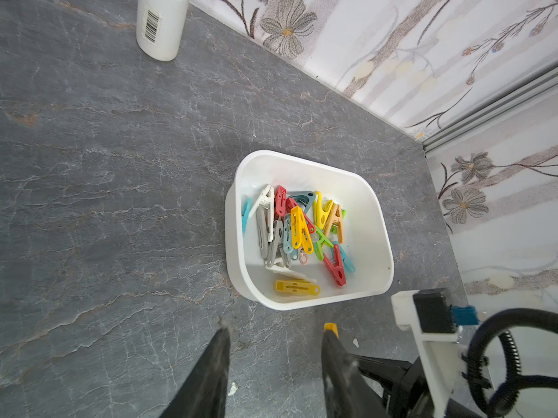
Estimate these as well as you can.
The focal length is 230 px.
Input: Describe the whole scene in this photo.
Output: A white plastic container holding colorful clothespins sits on a dark grey, marble-patterned surface. Part of a white bottle with a barcode shows at the top, and the background has a pale floral pattern. Dark gripper fingers and a black cable are visible along the lower edge.
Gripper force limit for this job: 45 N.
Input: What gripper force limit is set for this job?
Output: The gripper force limit is 45 N.
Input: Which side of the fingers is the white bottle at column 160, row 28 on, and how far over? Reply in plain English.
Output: Roughly 13.1 centimetres to the left for the white bottle at column 160, row 28.
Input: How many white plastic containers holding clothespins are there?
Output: Just one
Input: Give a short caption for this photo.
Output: Colorful clothespins in a white container
